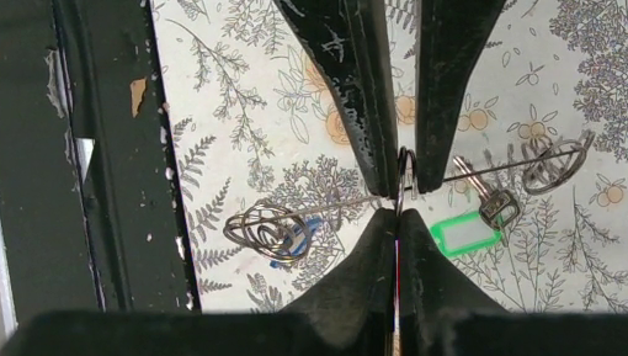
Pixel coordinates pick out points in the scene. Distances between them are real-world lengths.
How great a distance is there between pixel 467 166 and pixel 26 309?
30.3 cm

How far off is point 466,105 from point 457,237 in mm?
82

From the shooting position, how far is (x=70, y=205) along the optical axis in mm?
378

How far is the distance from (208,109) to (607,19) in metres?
0.259

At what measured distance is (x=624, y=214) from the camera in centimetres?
30.0

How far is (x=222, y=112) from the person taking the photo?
1.169ft

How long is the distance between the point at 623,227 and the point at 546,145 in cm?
6.8

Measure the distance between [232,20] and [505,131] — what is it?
18.9 centimetres

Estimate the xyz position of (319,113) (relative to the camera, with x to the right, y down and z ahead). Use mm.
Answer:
(4, -41, 342)

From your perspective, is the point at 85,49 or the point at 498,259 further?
the point at 85,49

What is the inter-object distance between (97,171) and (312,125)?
0.478 ft

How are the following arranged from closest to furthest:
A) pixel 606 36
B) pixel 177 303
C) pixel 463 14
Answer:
1. pixel 463 14
2. pixel 606 36
3. pixel 177 303

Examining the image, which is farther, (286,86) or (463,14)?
(286,86)

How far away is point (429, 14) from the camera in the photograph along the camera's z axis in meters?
0.089

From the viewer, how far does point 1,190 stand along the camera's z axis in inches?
15.33

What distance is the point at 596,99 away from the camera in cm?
30.2

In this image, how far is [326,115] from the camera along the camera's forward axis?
34.1 centimetres

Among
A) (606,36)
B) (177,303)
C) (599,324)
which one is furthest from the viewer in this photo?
(177,303)

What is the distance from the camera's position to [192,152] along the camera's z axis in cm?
36.1

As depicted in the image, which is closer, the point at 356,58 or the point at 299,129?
the point at 356,58

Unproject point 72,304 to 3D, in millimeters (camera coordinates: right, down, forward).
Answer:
(-155, 82, 379)

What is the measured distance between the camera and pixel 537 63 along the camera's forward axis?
30.9cm

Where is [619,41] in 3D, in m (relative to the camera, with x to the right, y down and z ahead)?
(0.187, -0.084, 0.297)
